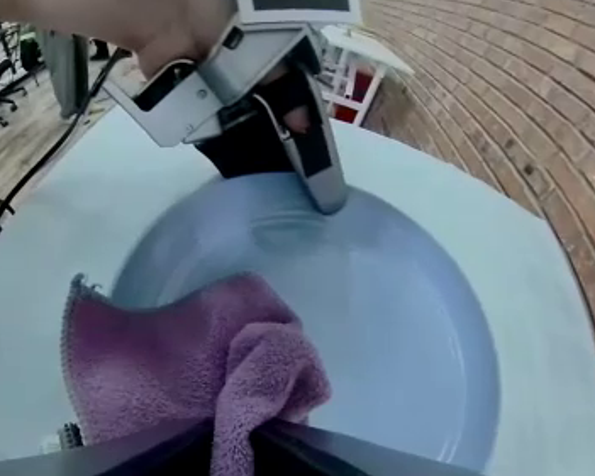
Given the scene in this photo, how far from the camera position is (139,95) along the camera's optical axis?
127 millimetres

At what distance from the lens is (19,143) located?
119.4 cm

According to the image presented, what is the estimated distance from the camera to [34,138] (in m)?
1.257

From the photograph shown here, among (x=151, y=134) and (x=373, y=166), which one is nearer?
(x=151, y=134)

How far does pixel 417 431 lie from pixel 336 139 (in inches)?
12.56

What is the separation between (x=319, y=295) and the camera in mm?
175

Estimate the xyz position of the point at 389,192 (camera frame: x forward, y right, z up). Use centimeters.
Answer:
(29.3, 10.2, 5.2)

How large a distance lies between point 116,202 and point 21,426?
0.585 ft

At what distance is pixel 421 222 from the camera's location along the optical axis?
0.906 ft

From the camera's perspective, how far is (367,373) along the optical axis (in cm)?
15.2

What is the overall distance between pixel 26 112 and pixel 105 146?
2.671 metres

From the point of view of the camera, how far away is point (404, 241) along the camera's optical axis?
207 millimetres

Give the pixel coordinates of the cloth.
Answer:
(192, 356)

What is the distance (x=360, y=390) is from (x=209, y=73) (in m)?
0.199

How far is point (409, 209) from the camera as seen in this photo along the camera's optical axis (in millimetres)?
285

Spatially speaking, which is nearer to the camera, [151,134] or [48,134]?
[151,134]

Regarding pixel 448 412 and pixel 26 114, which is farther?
pixel 26 114

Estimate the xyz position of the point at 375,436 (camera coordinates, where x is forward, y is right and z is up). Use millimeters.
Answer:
(130, 54, -117)
